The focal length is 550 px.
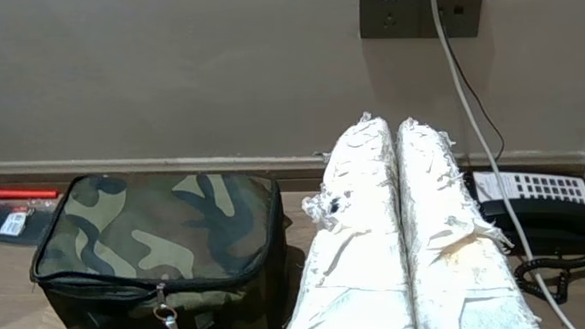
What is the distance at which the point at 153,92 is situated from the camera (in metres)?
0.943

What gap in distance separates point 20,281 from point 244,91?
49.5cm

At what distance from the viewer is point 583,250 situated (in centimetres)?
85.3

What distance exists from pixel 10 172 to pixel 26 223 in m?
0.110

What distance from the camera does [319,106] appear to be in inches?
36.51

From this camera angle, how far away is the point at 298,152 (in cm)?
100.1

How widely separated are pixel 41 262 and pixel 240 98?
15.10 inches

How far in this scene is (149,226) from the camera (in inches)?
30.95

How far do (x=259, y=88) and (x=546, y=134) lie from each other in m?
0.500

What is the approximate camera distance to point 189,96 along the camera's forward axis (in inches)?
36.92

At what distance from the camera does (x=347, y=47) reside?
2.774ft

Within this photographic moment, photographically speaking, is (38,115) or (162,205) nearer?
(162,205)

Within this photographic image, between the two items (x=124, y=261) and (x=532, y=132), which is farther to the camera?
(x=532, y=132)

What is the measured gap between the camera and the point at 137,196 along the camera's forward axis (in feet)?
2.707

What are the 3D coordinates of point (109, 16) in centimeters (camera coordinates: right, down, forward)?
(-27.1, -22.0, 85.3)

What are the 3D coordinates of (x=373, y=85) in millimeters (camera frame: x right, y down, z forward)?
(131, -128, 887)

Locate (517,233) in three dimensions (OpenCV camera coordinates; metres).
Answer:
(0.356, 0.110, 0.845)

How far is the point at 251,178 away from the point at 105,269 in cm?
23.5

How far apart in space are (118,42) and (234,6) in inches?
7.80

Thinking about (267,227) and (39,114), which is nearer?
(267,227)

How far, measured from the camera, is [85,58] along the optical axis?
0.908 meters
